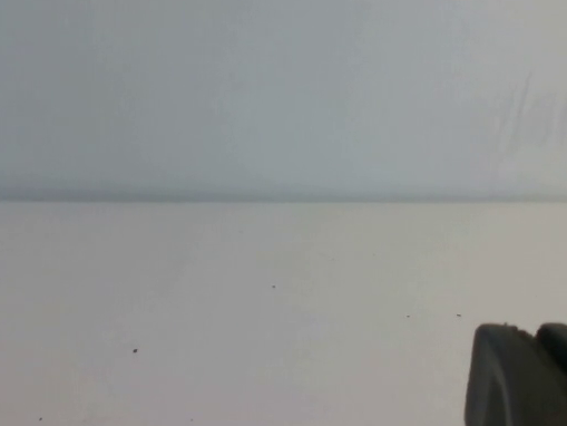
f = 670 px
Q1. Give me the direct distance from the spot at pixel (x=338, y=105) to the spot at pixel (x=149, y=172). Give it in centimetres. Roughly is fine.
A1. 23 centimetres

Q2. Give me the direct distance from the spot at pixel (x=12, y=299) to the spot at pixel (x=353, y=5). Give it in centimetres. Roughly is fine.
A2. 44 centimetres

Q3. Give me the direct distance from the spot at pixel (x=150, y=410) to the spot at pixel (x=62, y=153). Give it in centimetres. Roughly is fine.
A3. 41 centimetres

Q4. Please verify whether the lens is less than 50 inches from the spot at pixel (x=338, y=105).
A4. yes

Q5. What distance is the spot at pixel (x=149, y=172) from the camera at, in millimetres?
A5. 797 millimetres

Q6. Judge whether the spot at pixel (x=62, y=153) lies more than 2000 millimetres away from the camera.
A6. no

